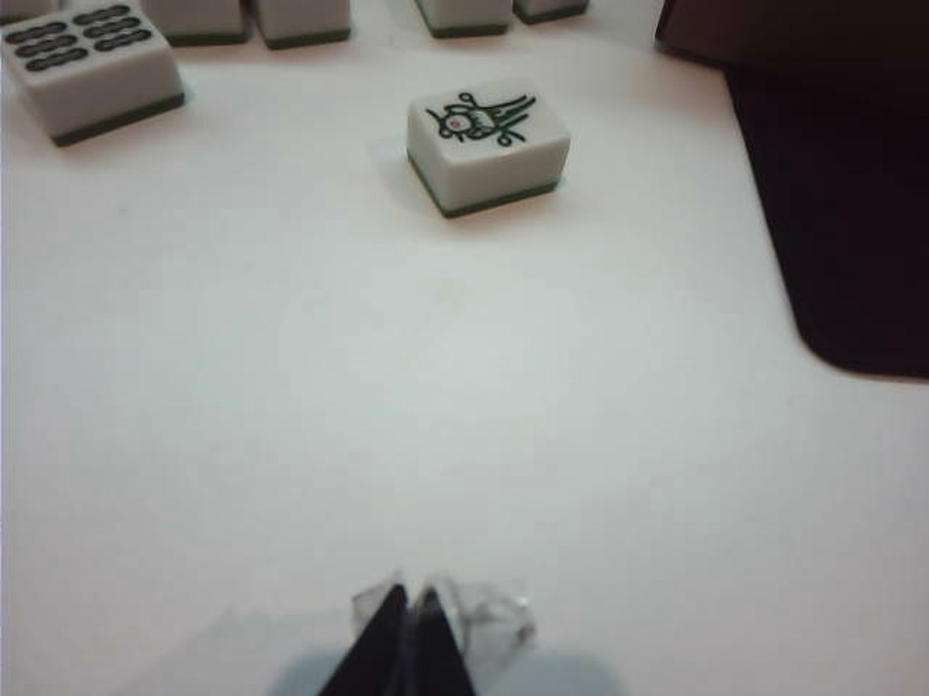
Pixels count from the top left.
<question>Teleop here, how wide is the face-up tile so I can set the jaws? No need to be exact.</question>
<answer>5 centimetres</answer>
